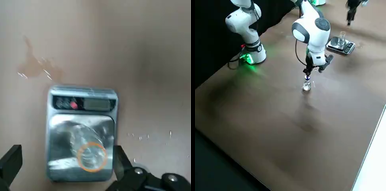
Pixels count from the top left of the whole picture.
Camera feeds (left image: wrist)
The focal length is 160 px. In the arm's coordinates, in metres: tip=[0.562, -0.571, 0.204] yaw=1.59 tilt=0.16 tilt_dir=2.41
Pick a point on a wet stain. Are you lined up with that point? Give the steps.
Wet stain: at (34, 65)
Spot straight below the gripper: (65, 120)
Error right in the image: about -0.069 m
Error up in the image: about 0.121 m
Image right, in the arm's axes = (cos(yaw), sin(yaw)) = (cos(1.59), sin(1.59)) = (-0.019, 1.000)
Image up, in the arm's axes = (-sin(yaw), cos(yaw)) = (-1.000, -0.019)
Move = error right * image right + error up * image up = -0.069 * (-0.019, 1.000) + 0.121 * (-1.000, -0.019) = (-0.120, -0.071) m
Target = tip + move = (0.562, -0.571) + (-0.120, -0.071) = (0.442, -0.642) m
Distance to move = sqrt((-0.120)^2 + (-0.071)^2) = 0.139 m
Lined up (within 0.02 m)? 0.139 >= 0.02, so no
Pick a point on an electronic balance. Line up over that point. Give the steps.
Electronic balance: at (84, 104)
Spot straight below the gripper: (65, 120)
Error right in the image: about 0.042 m
Error up in the image: about 0.034 m
Image right, in the arm's axes = (cos(yaw), sin(yaw)) = (cos(1.59), sin(1.59)) = (-0.019, 1.000)
Image up, in the arm's axes = (-sin(yaw), cos(yaw)) = (-1.000, -0.019)
Move = error right * image right + error up * image up = 0.042 * (-0.019, 1.000) + 0.034 * (-1.000, -0.019) = (-0.035, 0.041) m
Target = tip + move = (0.562, -0.571) + (-0.035, 0.041) = (0.527, -0.530) m
Distance to move = sqrt((-0.035)^2 + 0.041^2) = 0.054 m
Lined up before moving (within 0.02 m)? 0.054 >= 0.02, so no
